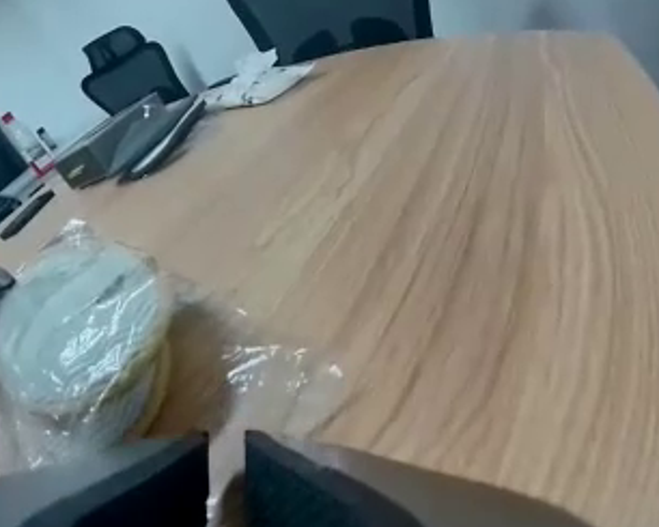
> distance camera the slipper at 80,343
Around 11.5 cm
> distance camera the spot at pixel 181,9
Around 135.1 cm
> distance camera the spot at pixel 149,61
Around 137.9 cm
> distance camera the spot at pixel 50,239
Around 33.8 cm
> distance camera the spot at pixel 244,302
Around 16.6 cm
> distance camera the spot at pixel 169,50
Around 155.7 cm
